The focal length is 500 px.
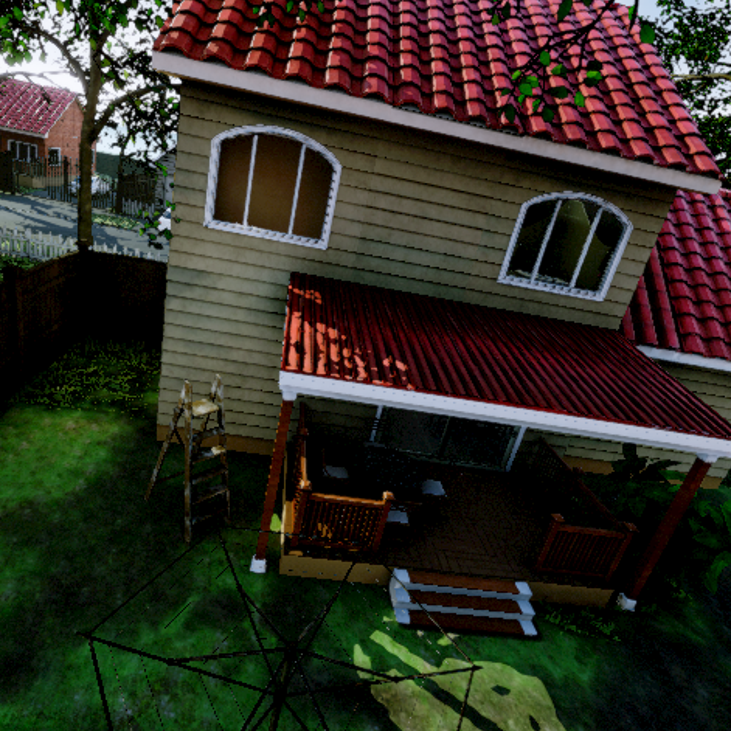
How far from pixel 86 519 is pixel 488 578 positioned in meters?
5.91

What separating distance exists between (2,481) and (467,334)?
24.4 feet

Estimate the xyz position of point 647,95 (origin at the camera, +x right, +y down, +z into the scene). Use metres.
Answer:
(4.71, -4.54, 8.80)

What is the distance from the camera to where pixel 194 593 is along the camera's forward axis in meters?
6.21

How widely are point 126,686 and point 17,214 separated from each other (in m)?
29.3

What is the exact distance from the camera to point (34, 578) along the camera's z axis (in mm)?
5823

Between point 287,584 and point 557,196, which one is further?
point 557,196

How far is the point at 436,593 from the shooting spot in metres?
7.01

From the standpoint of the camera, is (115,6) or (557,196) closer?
(115,6)

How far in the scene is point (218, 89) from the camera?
7140 millimetres

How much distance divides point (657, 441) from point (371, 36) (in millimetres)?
7134

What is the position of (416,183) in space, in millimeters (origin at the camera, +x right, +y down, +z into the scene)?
(786, -2885, 8019)

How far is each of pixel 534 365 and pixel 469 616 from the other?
3.62 metres

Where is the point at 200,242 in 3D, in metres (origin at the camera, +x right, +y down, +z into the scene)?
(-2.69, -1.99, 7.90)

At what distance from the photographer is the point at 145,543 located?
6753 mm

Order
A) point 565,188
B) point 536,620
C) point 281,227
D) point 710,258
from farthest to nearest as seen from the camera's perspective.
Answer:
1. point 710,258
2. point 281,227
3. point 565,188
4. point 536,620

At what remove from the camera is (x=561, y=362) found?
750cm

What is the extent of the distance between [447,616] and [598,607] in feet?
8.54

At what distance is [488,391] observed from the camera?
619 cm

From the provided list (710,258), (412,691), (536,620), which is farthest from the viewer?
(710,258)

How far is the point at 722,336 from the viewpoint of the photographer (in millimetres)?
10815

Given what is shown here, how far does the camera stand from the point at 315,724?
512cm
